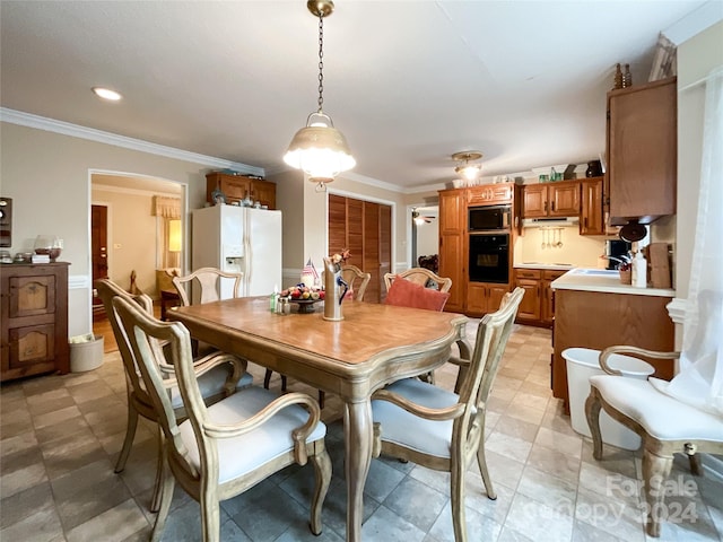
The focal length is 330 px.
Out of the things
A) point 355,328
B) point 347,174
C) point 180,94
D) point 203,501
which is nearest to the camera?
point 203,501

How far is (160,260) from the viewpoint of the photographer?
22.9ft

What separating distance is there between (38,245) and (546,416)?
180 inches

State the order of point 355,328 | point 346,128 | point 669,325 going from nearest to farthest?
point 355,328
point 669,325
point 346,128

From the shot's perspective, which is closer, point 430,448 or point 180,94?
point 430,448

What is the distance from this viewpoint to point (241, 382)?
181cm

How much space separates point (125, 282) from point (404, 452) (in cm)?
726

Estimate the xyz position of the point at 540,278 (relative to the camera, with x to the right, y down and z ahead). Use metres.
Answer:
(2.66, 0.11, 4.83)

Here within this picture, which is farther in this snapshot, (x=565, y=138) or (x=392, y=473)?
(x=565, y=138)

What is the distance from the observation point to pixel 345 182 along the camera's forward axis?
5.32 meters

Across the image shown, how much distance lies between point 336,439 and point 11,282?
301 centimetres

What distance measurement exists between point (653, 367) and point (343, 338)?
1960mm

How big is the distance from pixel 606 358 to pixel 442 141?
2.81 m

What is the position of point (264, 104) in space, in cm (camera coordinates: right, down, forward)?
(-83, -142, 278)

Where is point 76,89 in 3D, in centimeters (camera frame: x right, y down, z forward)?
(-222, -141, 253)

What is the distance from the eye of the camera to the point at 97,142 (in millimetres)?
3469

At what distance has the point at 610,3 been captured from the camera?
1.66 m

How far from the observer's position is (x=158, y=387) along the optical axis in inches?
41.9

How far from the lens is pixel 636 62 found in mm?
2195

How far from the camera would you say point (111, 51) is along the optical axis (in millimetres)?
2051

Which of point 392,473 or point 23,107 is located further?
point 23,107

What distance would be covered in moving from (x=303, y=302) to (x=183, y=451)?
3.34 ft

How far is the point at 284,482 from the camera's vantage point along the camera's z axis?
1.64 meters
